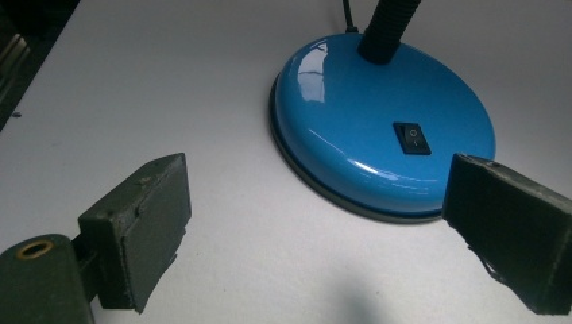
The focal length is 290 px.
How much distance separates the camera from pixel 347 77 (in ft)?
0.595

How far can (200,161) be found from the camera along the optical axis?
0.525 ft

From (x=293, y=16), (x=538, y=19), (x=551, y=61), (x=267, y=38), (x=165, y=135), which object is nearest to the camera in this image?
(x=165, y=135)

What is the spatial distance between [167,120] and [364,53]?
13.3 cm

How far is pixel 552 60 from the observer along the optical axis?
29.4 centimetres

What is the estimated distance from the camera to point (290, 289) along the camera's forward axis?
0.130 meters

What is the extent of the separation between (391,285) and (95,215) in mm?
128

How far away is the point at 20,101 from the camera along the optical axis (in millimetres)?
165

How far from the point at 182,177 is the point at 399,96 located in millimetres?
143

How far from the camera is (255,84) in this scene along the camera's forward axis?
202 mm

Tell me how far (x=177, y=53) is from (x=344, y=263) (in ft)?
0.586

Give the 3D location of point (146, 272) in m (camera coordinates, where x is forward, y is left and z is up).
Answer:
(0.068, 0.033, -0.026)

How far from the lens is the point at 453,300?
0.454ft

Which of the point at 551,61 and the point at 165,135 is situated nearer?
the point at 165,135

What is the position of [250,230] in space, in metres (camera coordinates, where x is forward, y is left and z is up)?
(0.142, 0.017, -0.033)

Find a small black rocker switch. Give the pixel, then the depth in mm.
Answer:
(412, 138), 158 mm

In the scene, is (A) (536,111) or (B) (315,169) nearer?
(B) (315,169)

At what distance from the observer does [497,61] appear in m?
0.275
